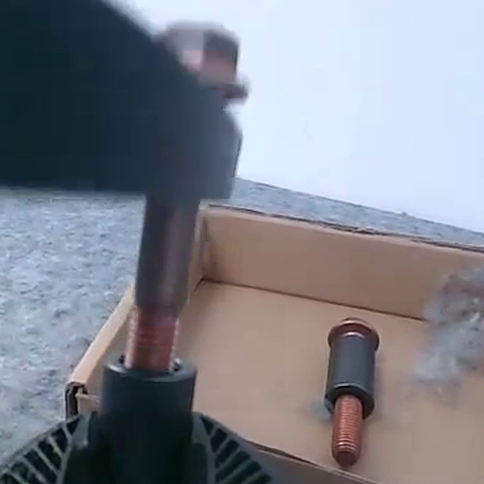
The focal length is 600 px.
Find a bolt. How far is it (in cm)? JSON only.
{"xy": [353, 341], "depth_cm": 25.7}
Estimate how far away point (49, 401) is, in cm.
23.1
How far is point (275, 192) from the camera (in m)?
0.446
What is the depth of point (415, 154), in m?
0.402
